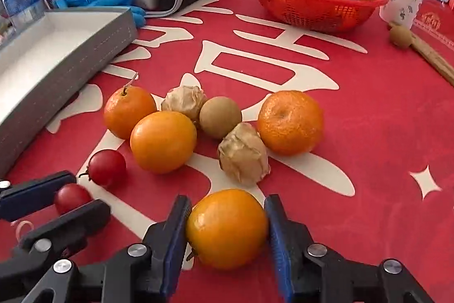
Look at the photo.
Prompt: If the arm must stay on the far side of the orange located at <228, 224> from the red tomato located at <72, 196>, which side of the orange located at <228, 224> should it be on, left or right?
Response: right

Prompt: To crop this photo so the orange located at <228, 224> stays in but the red tomato located at <72, 196> is cut off, which side should I trim from, left or right?
Response: left

